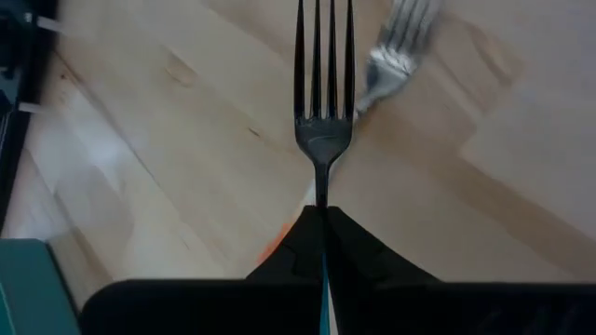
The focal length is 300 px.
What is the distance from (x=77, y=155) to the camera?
31.2 cm

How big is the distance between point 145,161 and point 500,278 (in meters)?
0.246

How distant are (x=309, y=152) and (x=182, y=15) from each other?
0.585 feet

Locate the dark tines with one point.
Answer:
(332, 78)

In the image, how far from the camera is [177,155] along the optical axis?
22.2 centimetres

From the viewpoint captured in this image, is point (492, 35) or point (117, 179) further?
point (117, 179)

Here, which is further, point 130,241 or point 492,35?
point 130,241

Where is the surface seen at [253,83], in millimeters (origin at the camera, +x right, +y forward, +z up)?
(-28, 182, 53)

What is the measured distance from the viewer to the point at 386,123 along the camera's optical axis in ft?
0.455

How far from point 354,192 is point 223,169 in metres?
0.092

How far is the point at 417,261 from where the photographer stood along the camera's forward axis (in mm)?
131

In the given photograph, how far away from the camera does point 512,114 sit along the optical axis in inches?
4.45

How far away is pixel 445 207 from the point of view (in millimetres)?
125

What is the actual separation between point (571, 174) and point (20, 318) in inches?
16.17

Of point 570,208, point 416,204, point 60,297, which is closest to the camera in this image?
point 570,208

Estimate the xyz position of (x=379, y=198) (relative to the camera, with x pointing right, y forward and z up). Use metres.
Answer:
(0.037, 0.140, -0.013)

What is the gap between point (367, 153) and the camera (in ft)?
0.471

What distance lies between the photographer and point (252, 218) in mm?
182
